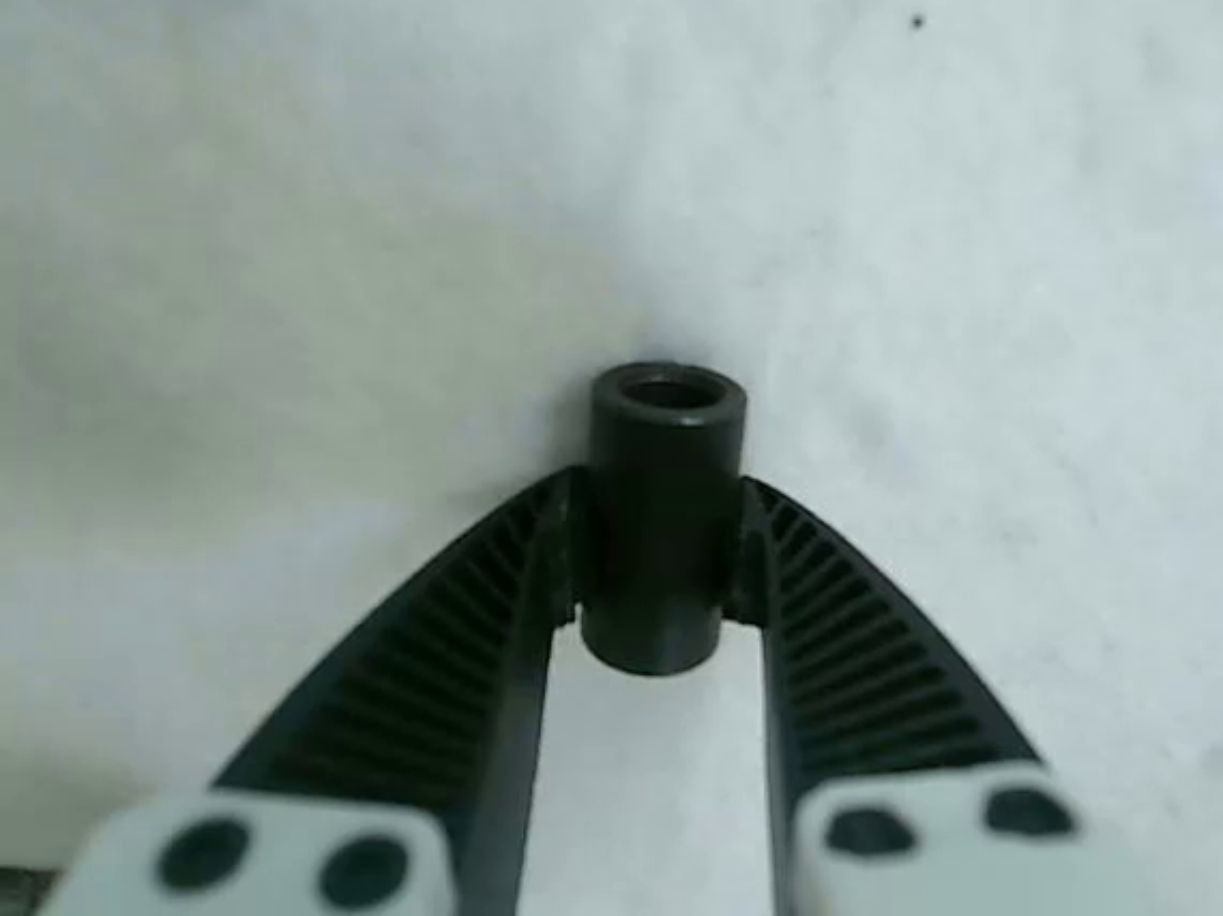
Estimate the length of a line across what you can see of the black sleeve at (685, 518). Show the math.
Real size ≈ 1.9 cm
Endpoints: (595, 515), (736, 521)
Size in the image = √((736 − 595)² + (521 − 515)²) = 141 px
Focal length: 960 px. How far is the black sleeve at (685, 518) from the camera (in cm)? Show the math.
Distance = focal length × real size ÷ size in the image = 960 × 1.9 ÷ 141 = 12.9 cm
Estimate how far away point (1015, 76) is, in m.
0.132
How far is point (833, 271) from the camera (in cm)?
14.2
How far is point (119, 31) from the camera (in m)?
0.123
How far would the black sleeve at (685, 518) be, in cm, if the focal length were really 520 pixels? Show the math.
Distance = focal length × real size ÷ size in the image = 520 × 1.9 ÷ 141 = 7.0 cm
